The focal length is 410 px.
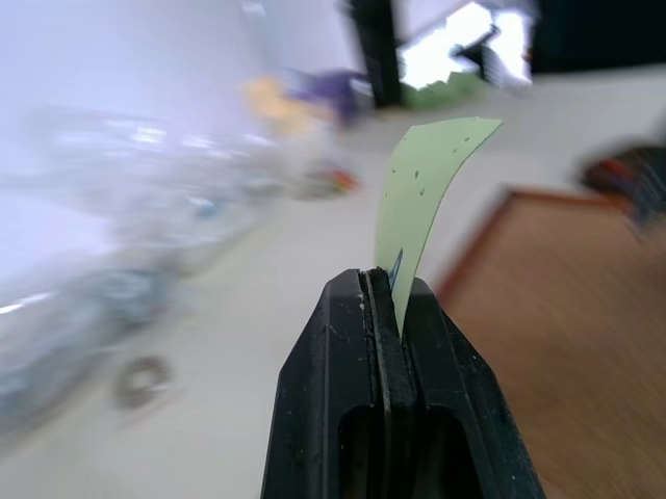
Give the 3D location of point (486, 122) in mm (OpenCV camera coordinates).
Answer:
(29, -25, 77)

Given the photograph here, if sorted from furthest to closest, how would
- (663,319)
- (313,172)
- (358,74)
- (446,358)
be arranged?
(358,74)
(313,172)
(663,319)
(446,358)

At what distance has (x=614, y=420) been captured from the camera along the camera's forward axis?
0.675 feet

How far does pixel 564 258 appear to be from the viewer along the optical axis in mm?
305

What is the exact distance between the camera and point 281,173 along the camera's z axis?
0.54 meters

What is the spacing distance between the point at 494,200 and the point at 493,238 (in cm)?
6.7

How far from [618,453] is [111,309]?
15.33 inches

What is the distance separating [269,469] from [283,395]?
11mm

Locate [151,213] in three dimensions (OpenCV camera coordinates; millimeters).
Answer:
(-189, -41, 428)

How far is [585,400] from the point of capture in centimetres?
21.7

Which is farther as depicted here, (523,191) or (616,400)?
(523,191)

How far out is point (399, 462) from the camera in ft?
0.20

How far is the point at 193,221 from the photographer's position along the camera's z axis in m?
0.45

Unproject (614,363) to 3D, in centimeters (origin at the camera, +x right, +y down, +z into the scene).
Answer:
(16.0, 6.3, 22.9)

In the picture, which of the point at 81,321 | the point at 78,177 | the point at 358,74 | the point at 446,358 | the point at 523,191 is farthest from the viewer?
the point at 358,74

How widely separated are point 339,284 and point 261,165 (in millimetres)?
466

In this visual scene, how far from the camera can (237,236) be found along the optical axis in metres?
0.48

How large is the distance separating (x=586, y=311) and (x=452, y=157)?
0.788 feet

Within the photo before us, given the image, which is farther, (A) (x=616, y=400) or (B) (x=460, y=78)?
(B) (x=460, y=78)

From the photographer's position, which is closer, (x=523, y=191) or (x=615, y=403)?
(x=615, y=403)

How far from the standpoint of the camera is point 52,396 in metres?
0.33

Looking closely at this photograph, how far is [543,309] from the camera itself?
0.896 feet

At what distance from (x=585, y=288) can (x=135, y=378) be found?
35.3cm
